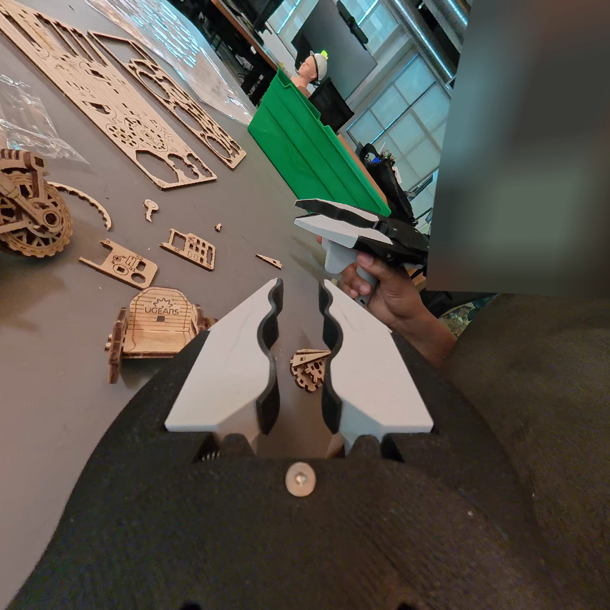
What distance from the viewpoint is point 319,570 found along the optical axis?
4.0 centimetres

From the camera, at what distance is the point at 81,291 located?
4.81 inches

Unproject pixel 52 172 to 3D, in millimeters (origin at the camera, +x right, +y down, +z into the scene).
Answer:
(-141, -74, 143)

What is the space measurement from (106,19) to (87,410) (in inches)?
16.86

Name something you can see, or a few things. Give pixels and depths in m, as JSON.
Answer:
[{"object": "grey table", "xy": [49, 412], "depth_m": 0.093}]

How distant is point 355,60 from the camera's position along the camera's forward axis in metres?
4.84

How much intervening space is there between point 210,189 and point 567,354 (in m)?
0.34

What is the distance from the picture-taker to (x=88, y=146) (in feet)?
0.56

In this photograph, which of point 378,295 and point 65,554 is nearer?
point 65,554

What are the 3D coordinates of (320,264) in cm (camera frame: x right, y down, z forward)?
(2.3, -5.9, 37.2)

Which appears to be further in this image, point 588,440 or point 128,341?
point 588,440

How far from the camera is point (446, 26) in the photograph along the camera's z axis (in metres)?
3.83

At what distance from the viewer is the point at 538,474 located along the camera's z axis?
0.487 feet

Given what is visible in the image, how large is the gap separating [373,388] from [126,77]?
0.36 metres

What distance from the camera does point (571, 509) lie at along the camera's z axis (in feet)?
0.43

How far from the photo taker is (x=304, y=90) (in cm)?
279.5

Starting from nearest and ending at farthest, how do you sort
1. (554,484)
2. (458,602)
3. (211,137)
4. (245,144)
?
(458,602) < (554,484) < (211,137) < (245,144)

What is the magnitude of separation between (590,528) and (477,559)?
15.0cm
